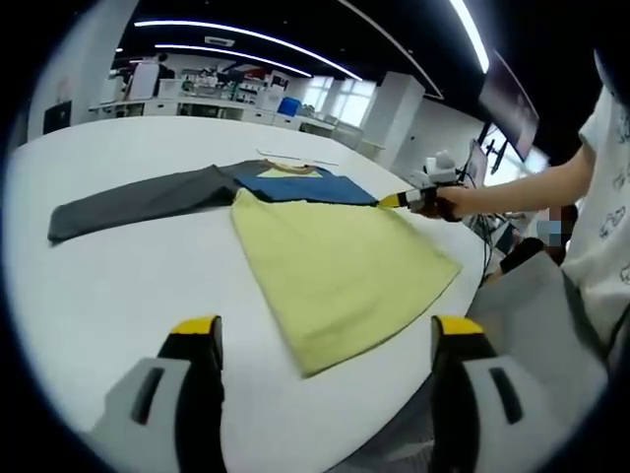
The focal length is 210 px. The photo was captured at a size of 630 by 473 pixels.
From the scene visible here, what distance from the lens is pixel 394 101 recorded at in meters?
3.893

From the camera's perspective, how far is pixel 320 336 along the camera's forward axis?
0.519 feet

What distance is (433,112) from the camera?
428.3 centimetres

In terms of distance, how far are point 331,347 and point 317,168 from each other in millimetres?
472

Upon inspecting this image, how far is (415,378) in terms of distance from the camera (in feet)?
0.469

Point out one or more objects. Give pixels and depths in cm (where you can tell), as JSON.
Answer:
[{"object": "grey sleeve", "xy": [138, 200]}, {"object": "white table", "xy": [98, 286]}, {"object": "blue sleeve", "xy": [300, 187], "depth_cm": 39.6}]

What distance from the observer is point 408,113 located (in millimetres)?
4051

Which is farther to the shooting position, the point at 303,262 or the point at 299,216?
the point at 299,216

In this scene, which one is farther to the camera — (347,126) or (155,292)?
(347,126)

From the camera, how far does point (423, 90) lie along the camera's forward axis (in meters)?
3.824

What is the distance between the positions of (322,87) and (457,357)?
302.98 inches

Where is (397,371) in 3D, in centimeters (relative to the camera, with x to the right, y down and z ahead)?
(6.5, 12.5, 14.7)

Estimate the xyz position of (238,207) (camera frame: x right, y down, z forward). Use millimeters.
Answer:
(-117, -34, 266)

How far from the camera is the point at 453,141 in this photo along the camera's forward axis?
13.393 ft

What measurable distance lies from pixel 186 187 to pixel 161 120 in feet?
2.308

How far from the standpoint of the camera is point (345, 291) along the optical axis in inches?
8.45

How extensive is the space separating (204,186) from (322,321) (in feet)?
0.862

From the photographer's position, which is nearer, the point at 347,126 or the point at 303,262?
the point at 303,262
